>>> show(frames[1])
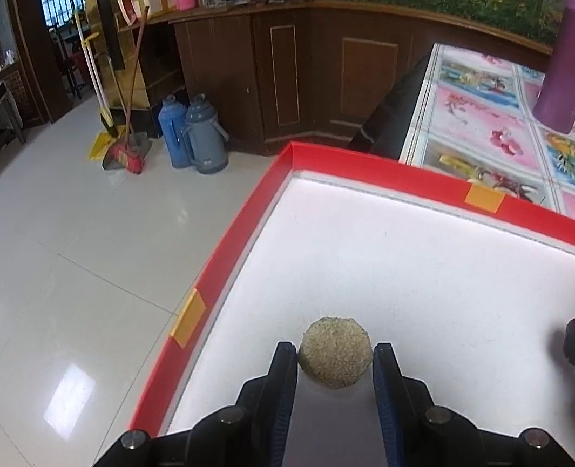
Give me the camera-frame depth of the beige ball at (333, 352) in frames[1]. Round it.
Maybe 11 cm.
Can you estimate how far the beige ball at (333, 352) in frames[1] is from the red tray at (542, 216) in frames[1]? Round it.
About 18 cm.
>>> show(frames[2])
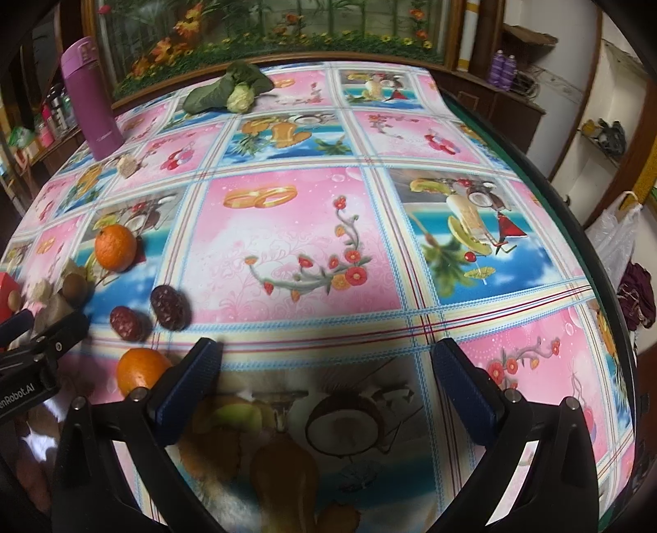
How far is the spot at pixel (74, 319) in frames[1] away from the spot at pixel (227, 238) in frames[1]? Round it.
approx 128 cm
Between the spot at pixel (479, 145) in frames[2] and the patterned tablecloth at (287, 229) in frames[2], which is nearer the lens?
The patterned tablecloth at (287, 229) in frames[2], it seems.
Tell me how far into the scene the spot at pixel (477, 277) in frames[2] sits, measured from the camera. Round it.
It's 14 cm away.
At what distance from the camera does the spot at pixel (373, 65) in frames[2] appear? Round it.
It's 34 cm away.
